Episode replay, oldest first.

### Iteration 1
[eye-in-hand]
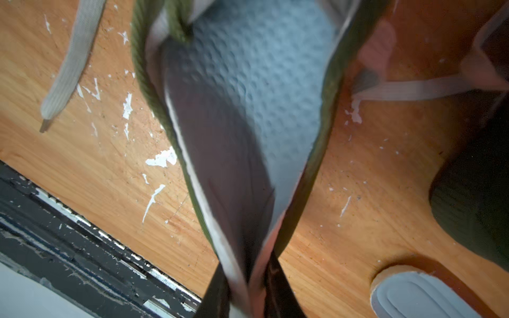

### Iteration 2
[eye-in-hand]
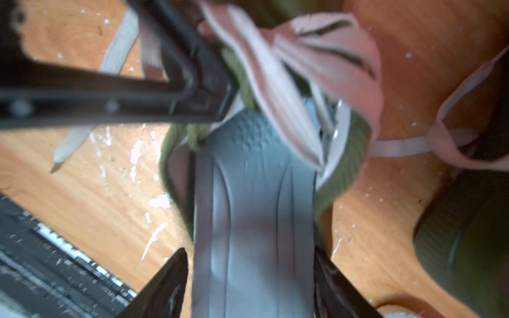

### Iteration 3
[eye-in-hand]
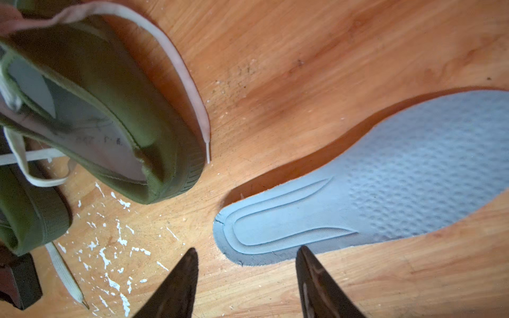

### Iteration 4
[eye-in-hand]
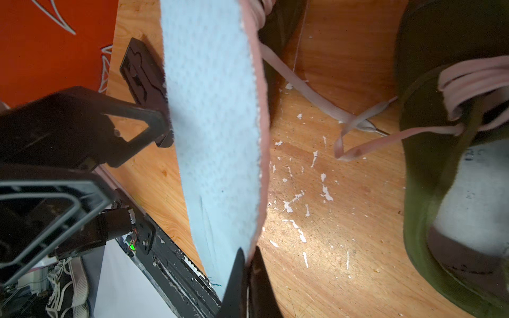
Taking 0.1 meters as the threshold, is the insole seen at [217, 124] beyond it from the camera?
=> no
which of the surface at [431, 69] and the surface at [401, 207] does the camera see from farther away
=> the surface at [401, 207]
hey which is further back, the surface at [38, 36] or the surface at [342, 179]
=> the surface at [38, 36]
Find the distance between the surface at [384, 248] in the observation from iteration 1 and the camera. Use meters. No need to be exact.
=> approx. 0.16 meters
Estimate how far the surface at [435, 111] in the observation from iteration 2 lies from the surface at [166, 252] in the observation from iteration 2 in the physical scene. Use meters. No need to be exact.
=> approx. 0.26 meters
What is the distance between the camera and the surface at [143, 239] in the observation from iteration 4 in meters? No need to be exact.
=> approx. 0.44 meters
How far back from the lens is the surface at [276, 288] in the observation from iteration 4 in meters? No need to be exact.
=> approx. 0.26 meters
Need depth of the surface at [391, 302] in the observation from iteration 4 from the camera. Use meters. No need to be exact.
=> approx. 0.19 meters
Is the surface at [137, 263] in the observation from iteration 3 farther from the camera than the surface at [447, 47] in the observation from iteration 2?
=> yes
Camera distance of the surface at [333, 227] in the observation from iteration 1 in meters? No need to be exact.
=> approx. 0.16 meters
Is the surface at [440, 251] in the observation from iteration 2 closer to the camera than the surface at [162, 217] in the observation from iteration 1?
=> yes
